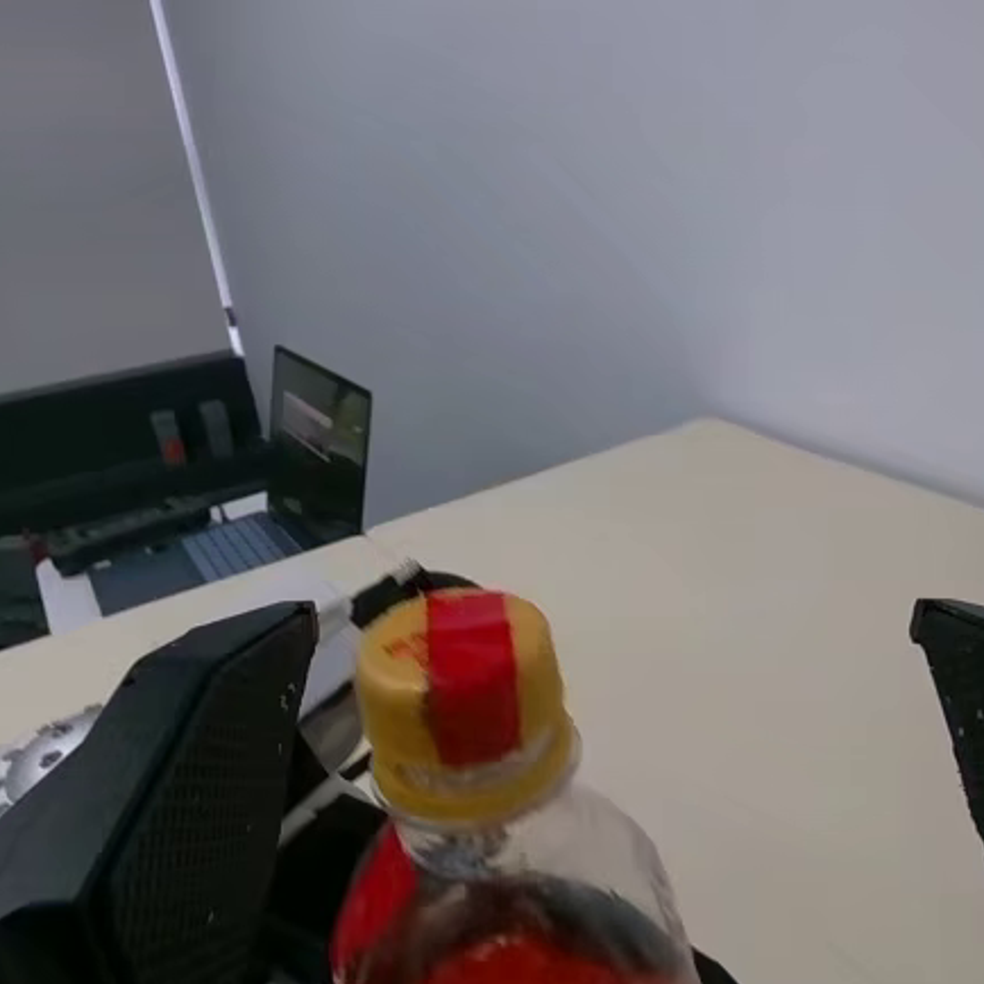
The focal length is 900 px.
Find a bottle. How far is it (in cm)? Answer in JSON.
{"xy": [533, 871], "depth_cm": 12.3}
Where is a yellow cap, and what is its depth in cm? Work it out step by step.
Position in the image: (459, 681)
Opposite edges: (442, 593), (487, 822)
Apparent span = √((487 − 442)² + (822 − 593)²) = 233 px
Real span ≈ 2.9 cm
Distance from the camera = focal length × real span ÷ apparent span = 900 × 2.9 ÷ 233 = 11.2 cm
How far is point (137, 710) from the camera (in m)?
0.071
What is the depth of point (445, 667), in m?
0.104
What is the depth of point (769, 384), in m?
0.824
